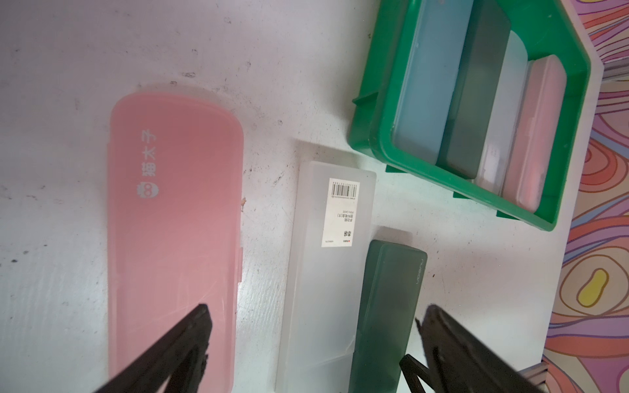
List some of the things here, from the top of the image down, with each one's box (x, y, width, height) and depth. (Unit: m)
- green plastic basket: [348, 0, 243, 231]; 0.285 m
- pink pencil case: [502, 55, 65, 157]; 0.310 m
- pink pencil case: [108, 92, 135, 301]; 0.140 m

